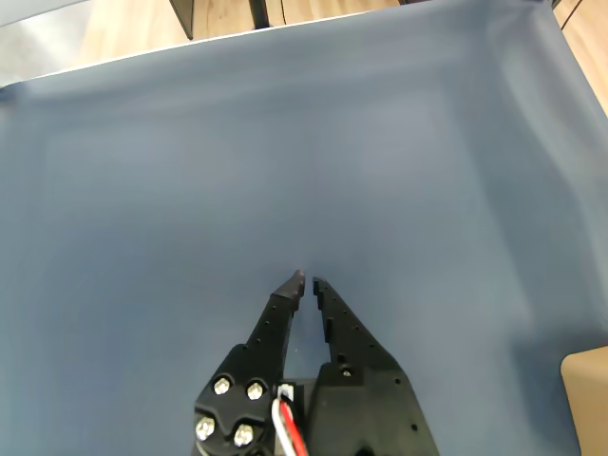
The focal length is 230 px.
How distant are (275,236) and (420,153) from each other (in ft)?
0.484

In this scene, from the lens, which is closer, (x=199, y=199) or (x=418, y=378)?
(x=418, y=378)

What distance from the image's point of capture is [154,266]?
7.87 inches

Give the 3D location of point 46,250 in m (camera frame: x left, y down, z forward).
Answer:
(0.232, 0.021, 0.213)

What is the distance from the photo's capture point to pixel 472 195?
193mm

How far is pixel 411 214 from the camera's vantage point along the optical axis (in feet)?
0.635

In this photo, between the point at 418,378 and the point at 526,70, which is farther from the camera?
the point at 526,70

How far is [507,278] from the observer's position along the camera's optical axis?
173 mm

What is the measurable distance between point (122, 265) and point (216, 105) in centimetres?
17.8

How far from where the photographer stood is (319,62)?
247mm

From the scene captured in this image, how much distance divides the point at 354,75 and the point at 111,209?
272mm

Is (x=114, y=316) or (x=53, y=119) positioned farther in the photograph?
(x=53, y=119)

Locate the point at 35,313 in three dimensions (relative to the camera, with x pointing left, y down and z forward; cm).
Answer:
(22.5, 7.3, 19.7)

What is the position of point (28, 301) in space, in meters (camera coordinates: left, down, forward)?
(0.236, 0.064, 0.200)

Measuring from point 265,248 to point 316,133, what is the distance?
0.120m

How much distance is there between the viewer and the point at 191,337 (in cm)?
18.1

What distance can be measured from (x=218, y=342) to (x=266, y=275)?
60 millimetres

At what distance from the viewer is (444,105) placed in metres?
0.219

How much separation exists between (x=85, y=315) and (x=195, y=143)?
0.177m

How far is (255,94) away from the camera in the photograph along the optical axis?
0.243 meters

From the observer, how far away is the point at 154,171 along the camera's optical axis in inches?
8.93
